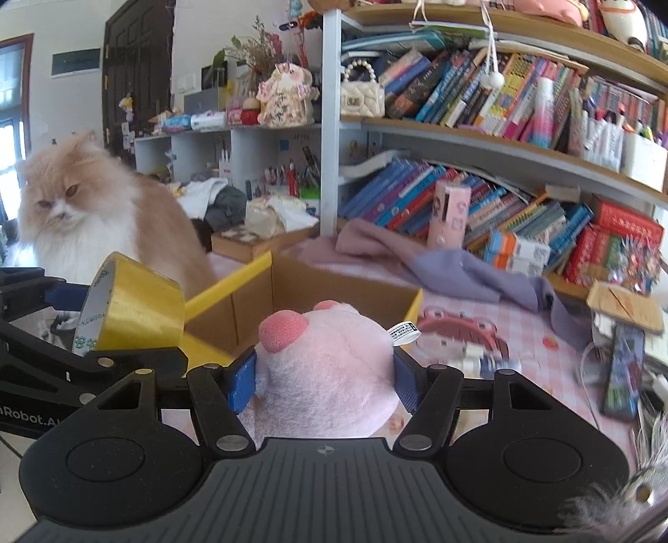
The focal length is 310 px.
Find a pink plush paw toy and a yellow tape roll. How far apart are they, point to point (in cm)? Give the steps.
Pink plush paw toy: pixel (323, 366), depth ≈ 11.0 cm
Yellow tape roll: pixel (133, 308), depth ≈ 12.6 cm
Gap in the image plane ≈ 9.1 cm
Depth gap = 12.6 − 11.0 = 1.6 cm
Total distance = √(gap in the image plane² + depth gap²) = √(9.1² + 1.6²) = 9.2 cm
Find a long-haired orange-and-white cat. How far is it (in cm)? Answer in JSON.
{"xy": [84, 208], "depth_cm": 28.0}
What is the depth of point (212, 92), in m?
1.131
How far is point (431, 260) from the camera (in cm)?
59.8
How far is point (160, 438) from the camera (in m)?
0.052
